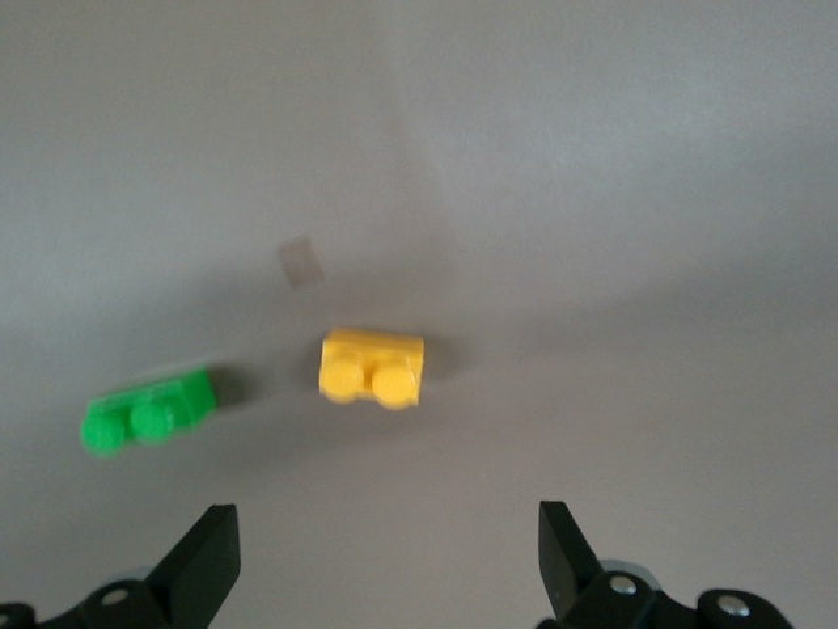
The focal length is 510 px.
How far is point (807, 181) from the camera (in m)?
0.330
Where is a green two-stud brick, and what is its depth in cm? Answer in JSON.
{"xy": [147, 413], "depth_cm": 30.5}
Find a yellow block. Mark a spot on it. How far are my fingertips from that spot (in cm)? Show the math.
Where the fingertips would meet: at (391, 512), depth ≈ 16.4 cm
Yellow block: at (371, 366), depth ≈ 31.5 cm
Ahead = object depth - fingertip depth = 31.5 - 16.4 = 15.1 cm
Right of the fingertips ≈ -2.2 cm
Down from the fingertips ≈ -3.4 cm
Straight-line distance = √(ahead² + right² + down²) = √(15.1² + (-2.2)² + (-3.4)²) = 15.6 cm
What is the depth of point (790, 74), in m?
0.316
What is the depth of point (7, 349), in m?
0.346
